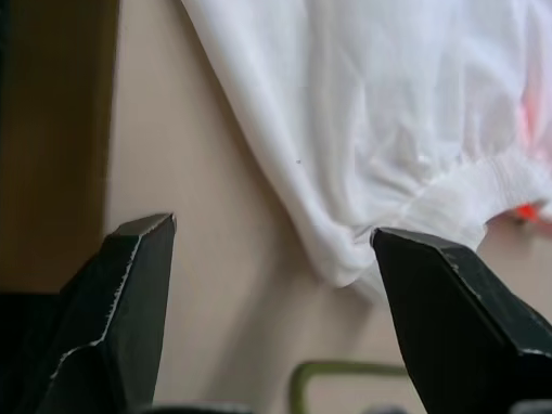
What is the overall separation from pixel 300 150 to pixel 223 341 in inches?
2.16

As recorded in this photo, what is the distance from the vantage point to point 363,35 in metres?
0.125

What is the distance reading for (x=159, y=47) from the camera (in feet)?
0.329

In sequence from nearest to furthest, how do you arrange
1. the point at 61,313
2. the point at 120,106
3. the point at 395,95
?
1. the point at 61,313
2. the point at 120,106
3. the point at 395,95

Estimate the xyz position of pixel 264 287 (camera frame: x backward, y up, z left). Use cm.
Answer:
(-12.0, -2.3, 0.4)

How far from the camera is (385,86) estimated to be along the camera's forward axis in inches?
5.14

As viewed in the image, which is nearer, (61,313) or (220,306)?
(61,313)

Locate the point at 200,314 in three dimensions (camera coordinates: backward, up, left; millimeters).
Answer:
(-104, -27, 19)

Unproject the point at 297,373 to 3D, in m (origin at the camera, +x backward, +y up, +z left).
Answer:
(-0.127, -0.049, -0.006)

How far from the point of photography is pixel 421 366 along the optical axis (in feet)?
0.260

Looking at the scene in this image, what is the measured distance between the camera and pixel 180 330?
10.0 cm

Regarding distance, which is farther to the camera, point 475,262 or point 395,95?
point 395,95

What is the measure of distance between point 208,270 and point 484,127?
0.428ft

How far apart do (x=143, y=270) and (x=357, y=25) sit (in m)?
0.094

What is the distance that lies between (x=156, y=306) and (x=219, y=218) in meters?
0.036

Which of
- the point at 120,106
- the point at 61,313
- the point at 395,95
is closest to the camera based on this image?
the point at 61,313

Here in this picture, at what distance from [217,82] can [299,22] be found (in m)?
0.030

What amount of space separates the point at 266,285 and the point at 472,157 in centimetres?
10.0

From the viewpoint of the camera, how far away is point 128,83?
0.095 m

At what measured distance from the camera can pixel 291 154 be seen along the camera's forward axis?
0.373ft

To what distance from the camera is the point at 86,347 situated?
5.4 centimetres

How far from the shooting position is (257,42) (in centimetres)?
11.0
